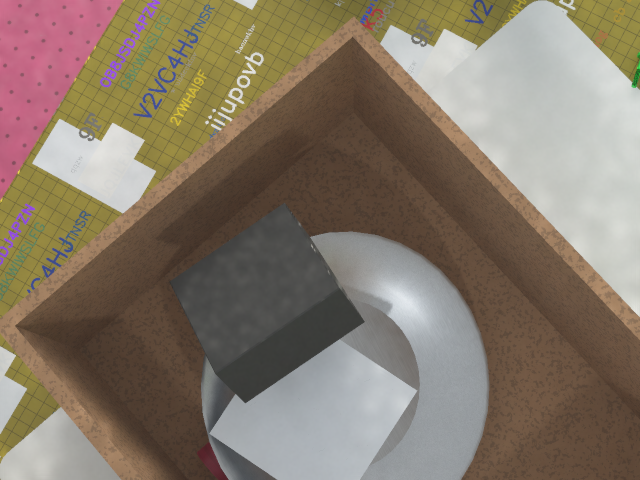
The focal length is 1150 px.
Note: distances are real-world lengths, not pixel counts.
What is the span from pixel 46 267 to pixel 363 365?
281mm

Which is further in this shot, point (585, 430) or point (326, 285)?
point (585, 430)

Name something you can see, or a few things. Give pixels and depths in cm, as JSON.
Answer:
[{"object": "tile", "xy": [318, 418], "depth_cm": 75.8}]

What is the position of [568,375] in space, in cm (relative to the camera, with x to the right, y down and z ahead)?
(18.6, 10.1, 86.0)

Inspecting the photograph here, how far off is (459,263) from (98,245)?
0.960ft

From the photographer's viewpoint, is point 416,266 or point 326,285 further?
point 416,266

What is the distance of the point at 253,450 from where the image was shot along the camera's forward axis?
2.483ft

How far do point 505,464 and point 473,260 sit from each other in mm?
154

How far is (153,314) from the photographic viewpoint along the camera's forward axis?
0.878 m

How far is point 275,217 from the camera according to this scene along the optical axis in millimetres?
740

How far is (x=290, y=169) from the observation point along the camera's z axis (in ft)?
2.939

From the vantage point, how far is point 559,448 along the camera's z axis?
33.47 inches

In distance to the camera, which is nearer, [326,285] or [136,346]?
[326,285]

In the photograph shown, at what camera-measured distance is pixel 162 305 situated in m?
0.880

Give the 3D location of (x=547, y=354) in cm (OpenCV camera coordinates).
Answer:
(17.1, 8.6, 86.3)

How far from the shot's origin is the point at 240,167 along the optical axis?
794 millimetres

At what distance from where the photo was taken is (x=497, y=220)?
2.537 feet

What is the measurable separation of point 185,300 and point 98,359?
172 millimetres
